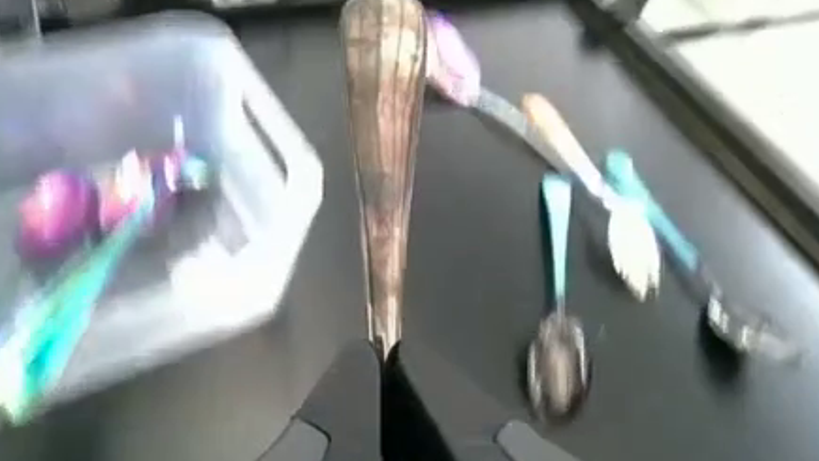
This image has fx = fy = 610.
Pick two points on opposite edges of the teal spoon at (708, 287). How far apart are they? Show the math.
Physical span ~ 15.0 cm
Edges: (606, 173), (771, 358)
Span in pixels = sqrt((771 - 606)**2 + (358 - 173)**2) = 248 px
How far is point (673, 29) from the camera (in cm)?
216.1
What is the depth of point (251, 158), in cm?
32.4
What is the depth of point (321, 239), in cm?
34.9
